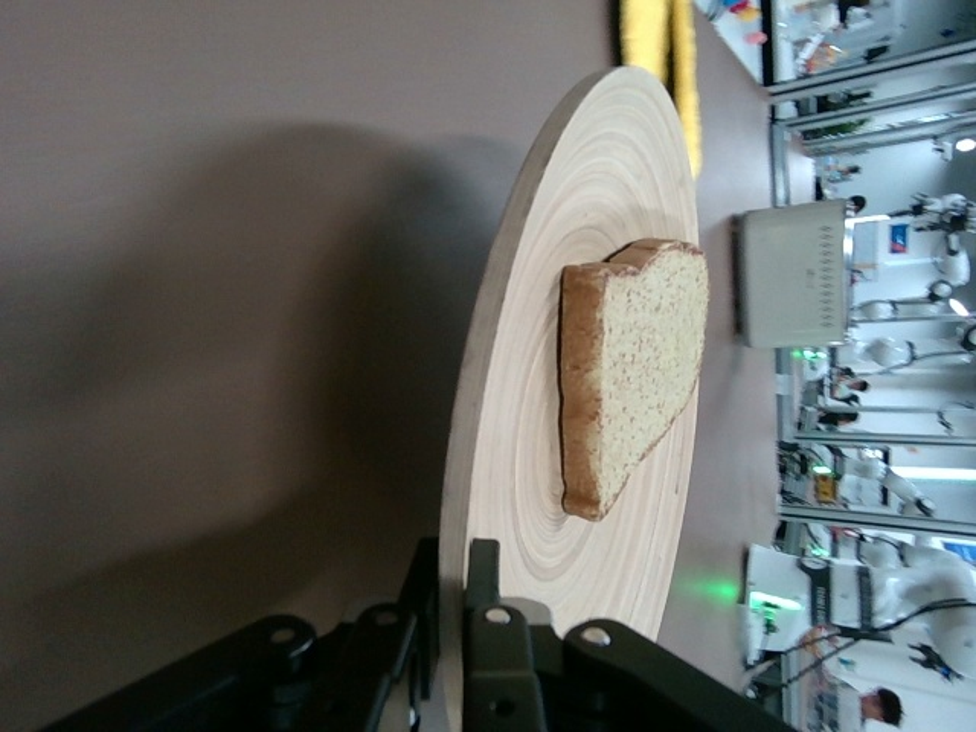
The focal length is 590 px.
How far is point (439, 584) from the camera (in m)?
0.137
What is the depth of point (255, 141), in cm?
19.2
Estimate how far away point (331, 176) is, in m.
0.220
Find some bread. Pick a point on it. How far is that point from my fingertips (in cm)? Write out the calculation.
Where the fingertips would meet: pixel (455, 596), depth ≈ 16.4 cm
Bread: pixel (633, 368), depth ≈ 26.9 cm
Ahead = object depth - fingertip depth = 26.9 - 16.4 = 10.5 cm
Right of the fingertips ≈ 7.4 cm
Down from the fingertips ≈ -6.4 cm
Distance = √(ahead² + right² + down²) = √(10.5² + 7.4² + (-6.4)²) = 14.4 cm
